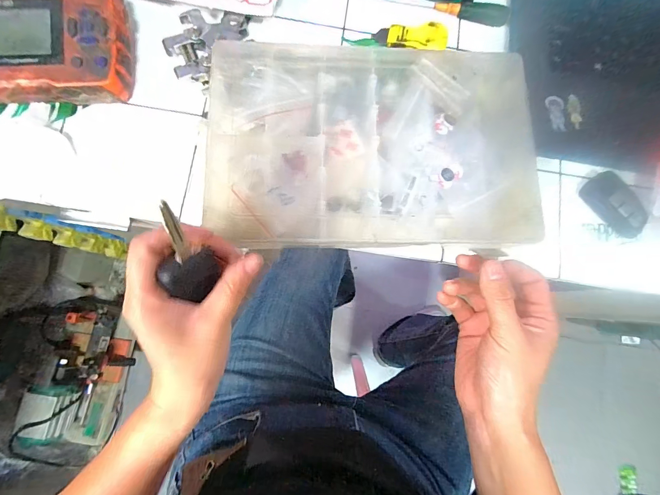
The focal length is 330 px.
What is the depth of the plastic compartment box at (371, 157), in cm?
27.8
